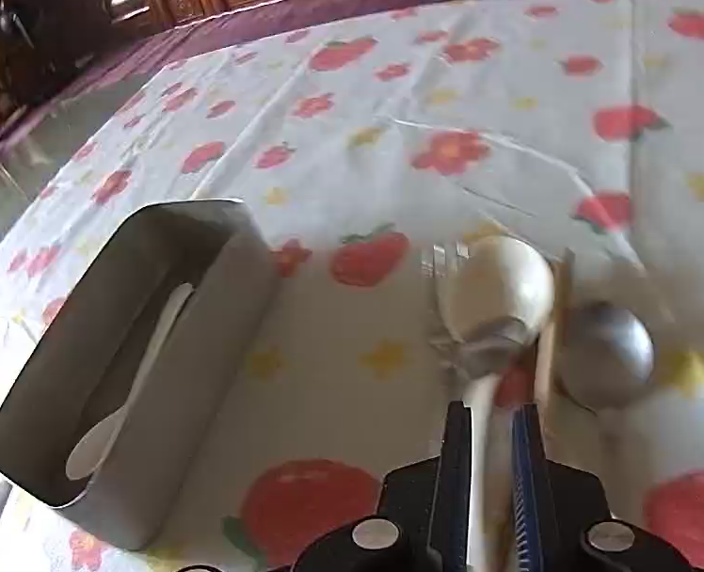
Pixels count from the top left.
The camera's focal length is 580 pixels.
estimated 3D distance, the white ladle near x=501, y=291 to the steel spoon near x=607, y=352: 6 centimetres
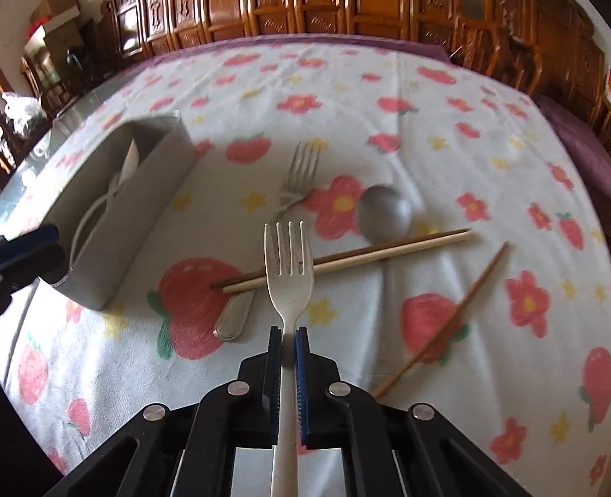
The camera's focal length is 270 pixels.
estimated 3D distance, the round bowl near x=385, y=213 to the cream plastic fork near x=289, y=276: 10 centimetres
